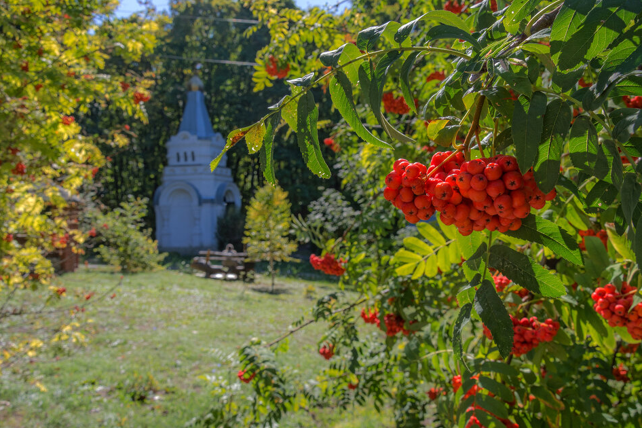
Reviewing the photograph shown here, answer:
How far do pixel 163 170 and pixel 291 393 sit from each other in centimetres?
1918

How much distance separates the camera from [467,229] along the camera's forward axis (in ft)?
2.51

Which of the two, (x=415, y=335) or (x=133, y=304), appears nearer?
(x=415, y=335)

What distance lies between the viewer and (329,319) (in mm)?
2612

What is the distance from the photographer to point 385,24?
870 millimetres

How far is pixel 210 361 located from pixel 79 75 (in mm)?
3850

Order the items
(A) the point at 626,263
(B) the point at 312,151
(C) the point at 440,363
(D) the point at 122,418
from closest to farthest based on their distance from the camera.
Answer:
(B) the point at 312,151 → (A) the point at 626,263 → (C) the point at 440,363 → (D) the point at 122,418

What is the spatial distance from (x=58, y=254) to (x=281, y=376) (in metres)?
10.8

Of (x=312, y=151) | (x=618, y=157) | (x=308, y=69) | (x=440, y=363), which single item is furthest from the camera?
(x=308, y=69)

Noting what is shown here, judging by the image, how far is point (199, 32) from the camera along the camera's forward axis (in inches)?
901

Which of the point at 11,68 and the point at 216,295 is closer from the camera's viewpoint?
the point at 11,68

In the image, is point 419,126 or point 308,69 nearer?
point 419,126

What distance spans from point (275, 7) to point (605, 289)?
116 inches

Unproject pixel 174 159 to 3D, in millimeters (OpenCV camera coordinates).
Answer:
(-5991, -2245, 19040)

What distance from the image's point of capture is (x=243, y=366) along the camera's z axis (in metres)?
2.34

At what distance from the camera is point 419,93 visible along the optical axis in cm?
280

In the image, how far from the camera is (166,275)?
40.7ft

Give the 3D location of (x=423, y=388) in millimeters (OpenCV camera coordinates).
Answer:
(1078, 1830, 4959)

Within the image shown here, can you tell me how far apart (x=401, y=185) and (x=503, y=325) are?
0.89 ft

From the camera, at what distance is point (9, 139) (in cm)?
315

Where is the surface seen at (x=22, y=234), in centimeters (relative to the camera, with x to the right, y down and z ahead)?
(-282, 19, 441)

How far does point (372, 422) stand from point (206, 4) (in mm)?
22060

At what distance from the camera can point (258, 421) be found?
2602 mm
